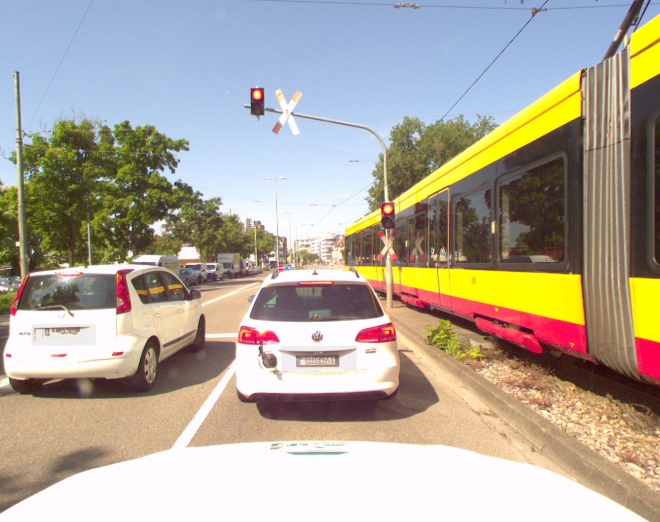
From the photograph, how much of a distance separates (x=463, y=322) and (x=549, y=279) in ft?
14.7

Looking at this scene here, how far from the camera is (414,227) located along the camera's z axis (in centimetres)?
1368

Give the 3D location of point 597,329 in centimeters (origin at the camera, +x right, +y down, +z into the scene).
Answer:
(258, 65, 482)

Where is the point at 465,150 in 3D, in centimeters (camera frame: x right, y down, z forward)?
(233, -191, 846)

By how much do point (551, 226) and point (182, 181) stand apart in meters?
35.6

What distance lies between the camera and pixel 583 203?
5211 mm

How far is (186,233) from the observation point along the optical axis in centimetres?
4644

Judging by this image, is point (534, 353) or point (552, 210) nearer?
point (552, 210)

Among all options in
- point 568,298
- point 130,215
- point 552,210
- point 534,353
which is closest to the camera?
point 568,298

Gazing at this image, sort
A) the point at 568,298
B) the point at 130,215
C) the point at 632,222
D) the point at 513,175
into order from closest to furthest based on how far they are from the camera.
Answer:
1. the point at 632,222
2. the point at 568,298
3. the point at 513,175
4. the point at 130,215

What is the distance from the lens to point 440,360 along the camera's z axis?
688 cm

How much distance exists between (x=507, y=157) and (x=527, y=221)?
3.43 ft

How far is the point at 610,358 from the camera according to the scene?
4.64 meters

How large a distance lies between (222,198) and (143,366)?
174 feet

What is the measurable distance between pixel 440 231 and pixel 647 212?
5475 millimetres

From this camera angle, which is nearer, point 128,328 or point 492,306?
point 128,328

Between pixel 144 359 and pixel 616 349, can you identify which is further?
pixel 144 359

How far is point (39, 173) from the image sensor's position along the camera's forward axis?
71.6 feet

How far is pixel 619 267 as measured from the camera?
4478mm

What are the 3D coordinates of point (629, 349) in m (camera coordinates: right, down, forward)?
(2.59, 0.76, 4.33)

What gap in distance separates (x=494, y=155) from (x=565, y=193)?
6.49 ft

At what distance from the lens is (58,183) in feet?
76.4

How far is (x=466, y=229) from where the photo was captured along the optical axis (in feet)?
27.7
